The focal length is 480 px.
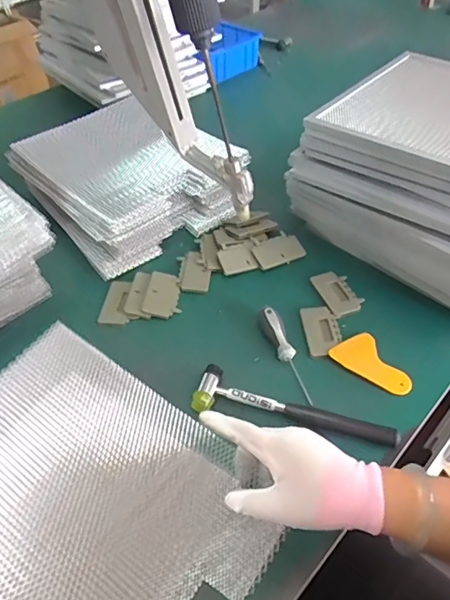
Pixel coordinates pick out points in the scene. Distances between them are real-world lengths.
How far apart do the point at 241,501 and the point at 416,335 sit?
43.7 centimetres

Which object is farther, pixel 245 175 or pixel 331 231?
pixel 331 231

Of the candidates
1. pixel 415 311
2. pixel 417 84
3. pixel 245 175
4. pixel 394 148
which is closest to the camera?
pixel 245 175

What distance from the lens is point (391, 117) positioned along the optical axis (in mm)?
934

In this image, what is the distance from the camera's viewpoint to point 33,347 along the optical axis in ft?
1.728

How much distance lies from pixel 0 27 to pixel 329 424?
251.6cm

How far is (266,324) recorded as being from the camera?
2.195 ft

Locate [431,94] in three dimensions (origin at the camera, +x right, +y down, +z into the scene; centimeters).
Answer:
(34.9, -34.8, 80.9)

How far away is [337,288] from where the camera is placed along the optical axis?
0.724 m

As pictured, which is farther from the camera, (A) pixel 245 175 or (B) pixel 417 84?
(B) pixel 417 84

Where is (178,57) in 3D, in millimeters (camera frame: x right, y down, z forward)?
(-109, -570, 1125)

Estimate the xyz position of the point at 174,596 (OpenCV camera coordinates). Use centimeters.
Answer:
(-4.4, 25.8, 41.7)

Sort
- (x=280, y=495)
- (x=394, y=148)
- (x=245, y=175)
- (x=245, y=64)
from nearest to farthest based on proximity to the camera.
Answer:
(x=245, y=175) → (x=280, y=495) → (x=394, y=148) → (x=245, y=64)

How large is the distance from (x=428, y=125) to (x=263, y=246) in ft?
1.344

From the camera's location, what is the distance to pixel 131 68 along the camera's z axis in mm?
345

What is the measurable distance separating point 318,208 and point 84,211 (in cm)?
35.8

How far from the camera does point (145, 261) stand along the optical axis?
2.562 ft

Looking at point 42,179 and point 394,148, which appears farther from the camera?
point 42,179

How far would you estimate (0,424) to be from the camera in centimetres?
49.1

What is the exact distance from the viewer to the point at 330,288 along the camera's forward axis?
0.720 metres

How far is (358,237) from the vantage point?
71.8 centimetres

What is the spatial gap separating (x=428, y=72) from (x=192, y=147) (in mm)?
589

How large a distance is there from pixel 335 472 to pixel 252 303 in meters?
0.330
